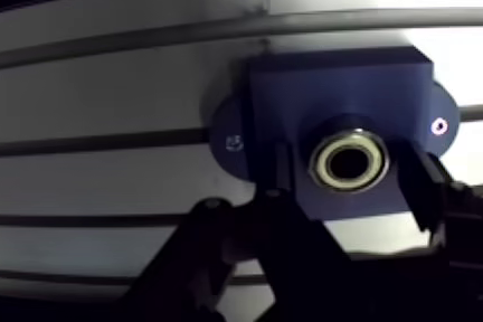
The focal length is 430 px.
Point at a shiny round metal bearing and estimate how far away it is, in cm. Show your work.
Location: (349, 162)
Endpoints: (310, 160), (388, 160)
Span in pixels = 388 - 310 = 78 px
True span ~ 3.3 cm
Distance = focal length * true span / span in pixels = 430 * 3.3 / 78 = 18.2 cm
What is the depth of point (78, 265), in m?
0.24
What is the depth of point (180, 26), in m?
0.19
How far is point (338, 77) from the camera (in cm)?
16.9
